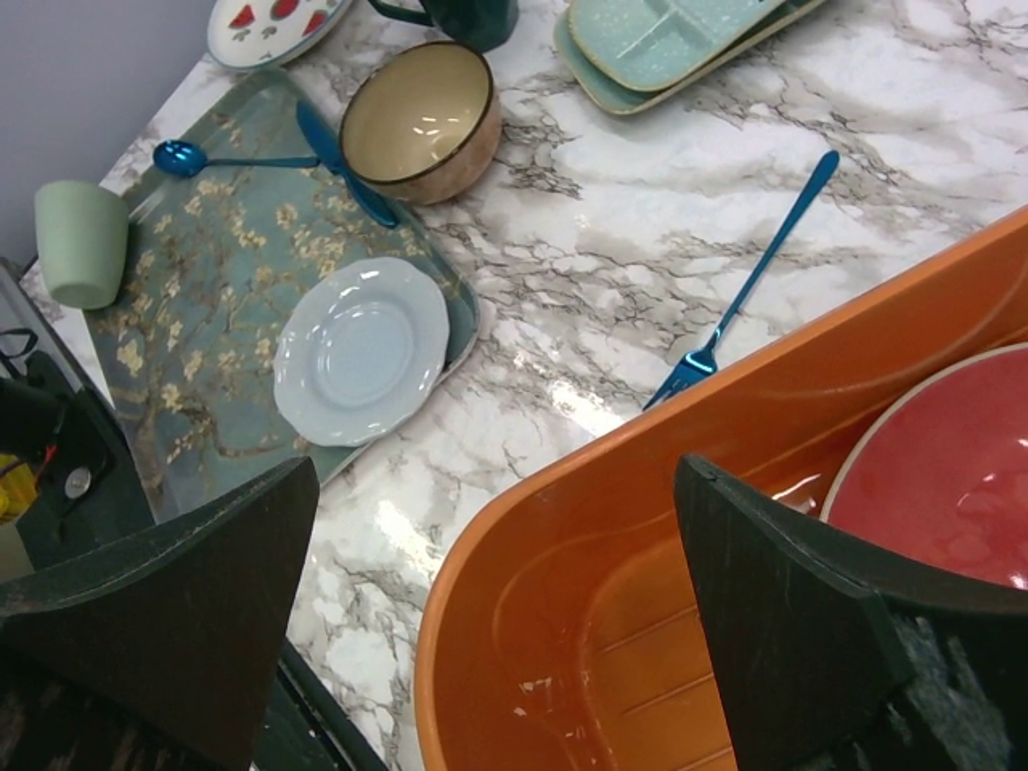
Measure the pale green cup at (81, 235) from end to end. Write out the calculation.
Physical span ≈ 12.2 cm
Edges: (81, 182), (81, 307)
Span in pixels = 307 - 182 = 125 px
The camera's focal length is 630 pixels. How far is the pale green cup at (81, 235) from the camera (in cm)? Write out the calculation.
Distance = focal length × physical span / span in pixels = 630 × 12.2 / 125 = 61.5 cm
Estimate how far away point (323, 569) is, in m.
0.441
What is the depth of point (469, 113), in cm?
49.5
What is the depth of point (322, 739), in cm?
39.5
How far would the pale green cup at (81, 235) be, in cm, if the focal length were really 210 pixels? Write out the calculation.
Distance = focal length × physical span / span in pixels = 210 × 12.2 / 125 = 20.5 cm
